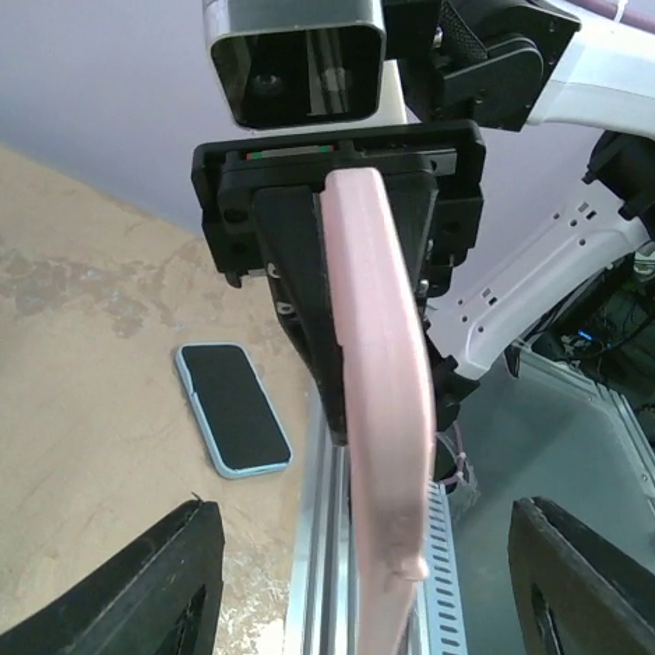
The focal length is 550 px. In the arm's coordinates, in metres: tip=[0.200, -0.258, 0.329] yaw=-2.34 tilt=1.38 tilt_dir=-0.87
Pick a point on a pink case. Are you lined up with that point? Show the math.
Pink case: pixel (373, 300)
Going straight down, the gripper lands at: (365, 530)
Error right in the picture: about -0.016 m
Error up in the picture: about 0.018 m
Picture right, in the arm's axes = (cos(yaw), sin(yaw)) = (cos(-2.34), sin(-2.34)) = (-0.696, -0.718)
Picture up, in the arm's axes = (-sin(yaw), cos(yaw)) = (0.718, -0.696)
Move = error right * picture right + error up * picture up = -0.016 * (-0.696, -0.718) + 0.018 * (0.718, -0.696) = (0.024, -0.001) m
New position = tip + move = (0.200, -0.258) + (0.024, -0.001) = (0.224, -0.259) m
Distance to move = sqrt(0.024^2 + (-0.001)^2) = 0.024 m
Lined up (within 0.02 m)? 0.024 >= 0.02, so no
